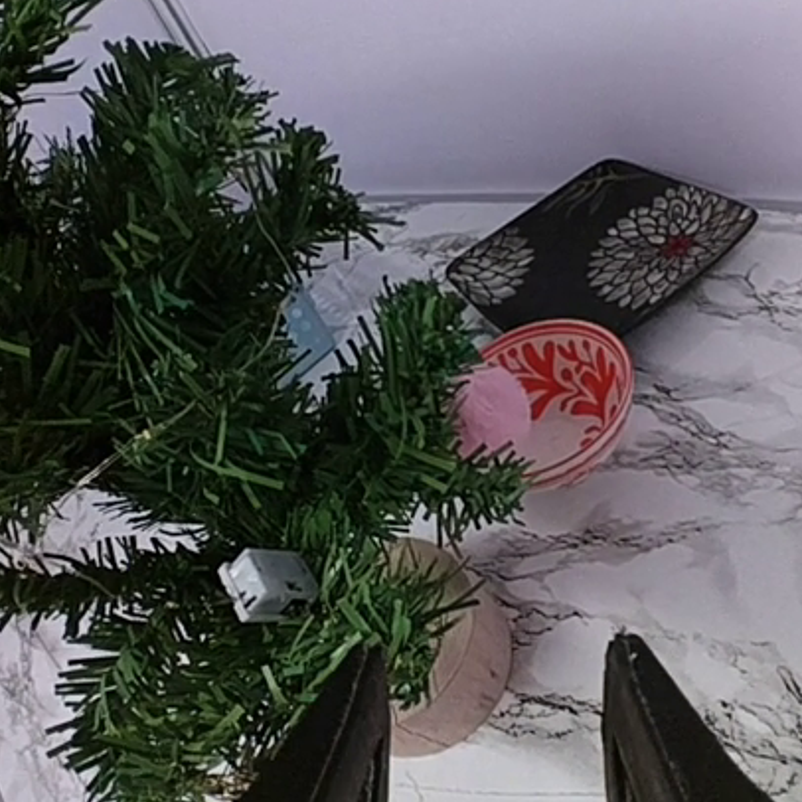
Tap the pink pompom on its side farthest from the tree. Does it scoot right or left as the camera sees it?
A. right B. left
B. left
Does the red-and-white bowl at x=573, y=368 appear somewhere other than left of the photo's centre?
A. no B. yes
B. yes
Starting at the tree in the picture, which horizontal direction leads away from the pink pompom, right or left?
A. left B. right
A. left
